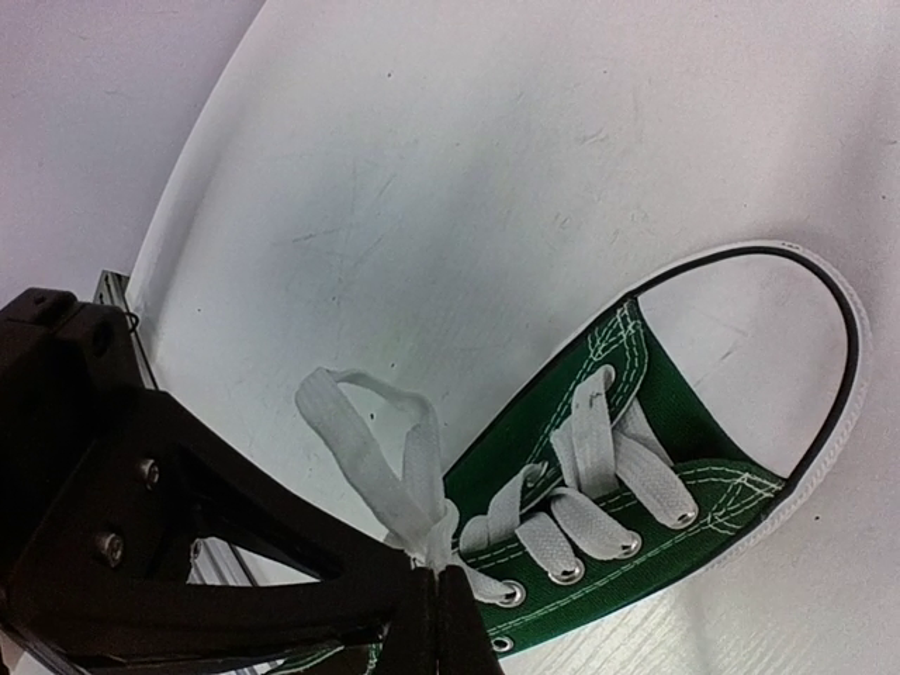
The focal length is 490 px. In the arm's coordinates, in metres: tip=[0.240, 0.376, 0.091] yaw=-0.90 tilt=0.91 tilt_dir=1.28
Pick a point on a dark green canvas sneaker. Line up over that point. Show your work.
Dark green canvas sneaker: at (695, 414)
Spot straight below the gripper: (520, 553)
Offset right in the picture ≈ 0.046 m
Offset up in the picture ≈ 0.035 m
Picture right, in the arm's axes = (cos(yaw), sin(yaw)) = (cos(-0.90), sin(-0.90)) = (0.622, -0.783)
Picture up, in the arm's axes = (-sin(yaw), cos(yaw)) = (0.783, 0.622)
Move = offset right × picture right + offset up × picture up = 0.046 × (0.622, -0.783) + 0.035 × (0.783, 0.622) = (0.056, -0.014) m
New position = tip + move = (0.240, 0.376) + (0.056, -0.014) = (0.296, 0.362) m
Distance to move = √(0.056² + (-0.014)²) = 0.058 m
Already lined up (within 0.02 m)? 0.058 ≥ 0.02, so no
